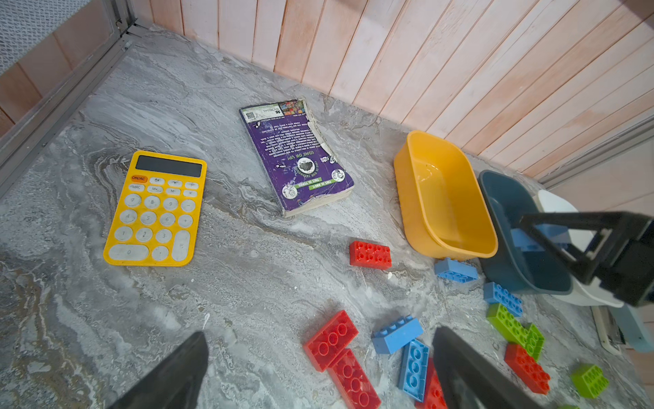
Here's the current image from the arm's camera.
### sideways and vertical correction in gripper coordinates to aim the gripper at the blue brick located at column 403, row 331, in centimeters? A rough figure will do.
right: 11 / down: 18

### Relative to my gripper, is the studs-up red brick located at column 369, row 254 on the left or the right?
right

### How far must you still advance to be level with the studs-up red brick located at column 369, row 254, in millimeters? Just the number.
222

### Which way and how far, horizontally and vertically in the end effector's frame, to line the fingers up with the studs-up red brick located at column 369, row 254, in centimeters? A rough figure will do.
right: 8 / down: 13

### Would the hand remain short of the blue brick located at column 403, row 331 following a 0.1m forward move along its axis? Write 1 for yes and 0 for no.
1

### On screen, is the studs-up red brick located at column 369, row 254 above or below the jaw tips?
above

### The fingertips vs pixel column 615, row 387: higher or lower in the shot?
higher

